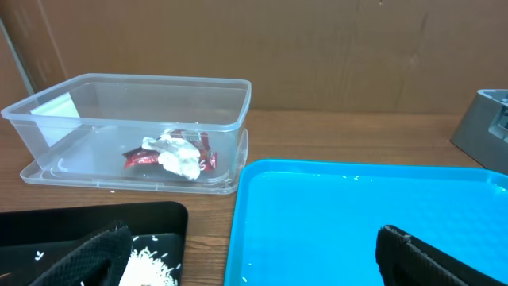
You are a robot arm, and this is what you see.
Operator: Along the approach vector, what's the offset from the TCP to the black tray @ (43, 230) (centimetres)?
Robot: 13cm in the pointing direction.
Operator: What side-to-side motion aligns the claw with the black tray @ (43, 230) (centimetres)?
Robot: About 22cm left, I think.
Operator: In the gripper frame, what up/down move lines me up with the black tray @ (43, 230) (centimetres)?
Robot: The gripper should go 13cm down.
